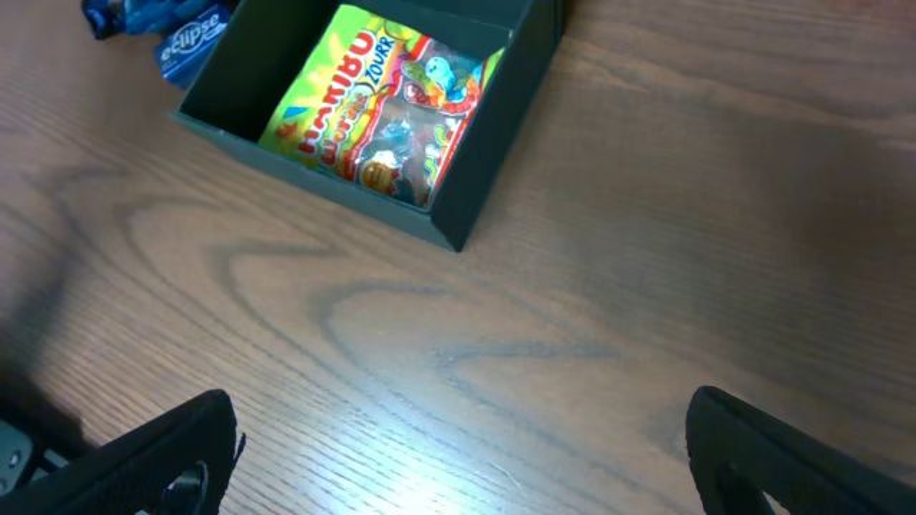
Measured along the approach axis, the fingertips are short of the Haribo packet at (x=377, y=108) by twenty-eight centimetres.
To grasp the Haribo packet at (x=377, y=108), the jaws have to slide left.
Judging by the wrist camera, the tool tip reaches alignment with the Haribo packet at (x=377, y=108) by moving up.
